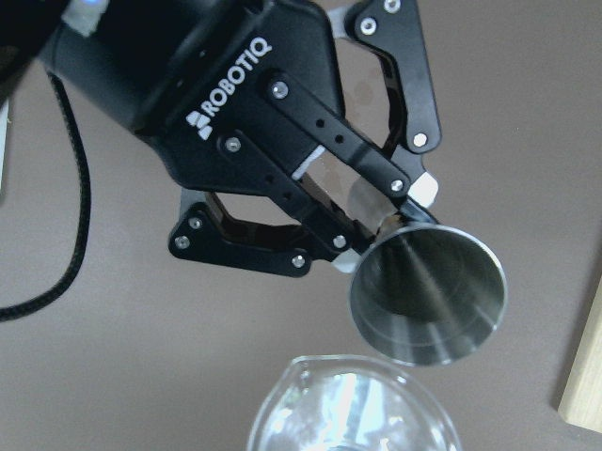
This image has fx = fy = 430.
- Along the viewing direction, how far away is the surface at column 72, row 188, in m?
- Around 0.432 meters.
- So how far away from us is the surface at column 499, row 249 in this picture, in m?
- Its depth is about 0.361 meters.
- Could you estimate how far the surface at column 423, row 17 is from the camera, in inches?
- Estimated at 14.1 inches.
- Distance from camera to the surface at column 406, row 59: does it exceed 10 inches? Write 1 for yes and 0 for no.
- 0
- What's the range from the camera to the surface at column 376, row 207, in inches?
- About 7.5 inches from the camera.
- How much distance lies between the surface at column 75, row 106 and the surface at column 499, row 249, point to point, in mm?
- I'd say 412 millimeters.
